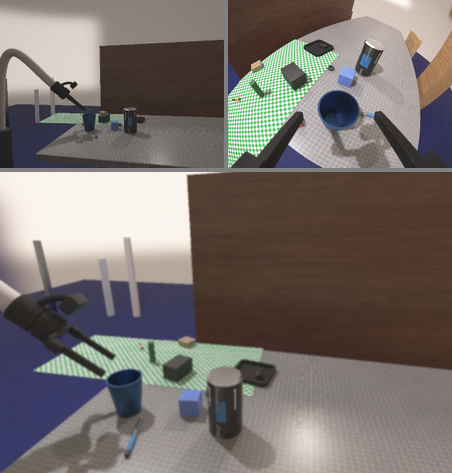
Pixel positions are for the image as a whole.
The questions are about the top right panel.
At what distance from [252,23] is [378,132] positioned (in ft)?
2.647

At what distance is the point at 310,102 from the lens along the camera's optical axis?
0.238 meters

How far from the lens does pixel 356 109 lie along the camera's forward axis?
0.163 metres

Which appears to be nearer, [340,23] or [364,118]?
[364,118]

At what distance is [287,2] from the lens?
0.434 meters

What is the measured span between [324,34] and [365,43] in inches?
13.83

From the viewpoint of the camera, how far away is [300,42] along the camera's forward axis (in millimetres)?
409

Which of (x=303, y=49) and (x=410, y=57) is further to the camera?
(x=410, y=57)

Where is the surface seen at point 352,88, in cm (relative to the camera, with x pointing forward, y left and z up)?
(29.1, -3.9, -1.5)

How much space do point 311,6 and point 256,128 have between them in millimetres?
988

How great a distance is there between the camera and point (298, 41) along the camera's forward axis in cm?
41.2

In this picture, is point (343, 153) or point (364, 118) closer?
point (343, 153)

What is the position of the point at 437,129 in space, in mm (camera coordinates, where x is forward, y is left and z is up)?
(1002, -1924, -902)

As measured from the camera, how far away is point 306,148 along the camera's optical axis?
0.167 meters

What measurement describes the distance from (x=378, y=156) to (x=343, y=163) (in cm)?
9.0

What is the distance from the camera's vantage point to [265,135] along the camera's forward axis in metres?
0.155

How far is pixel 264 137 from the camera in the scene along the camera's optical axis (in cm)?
15.1

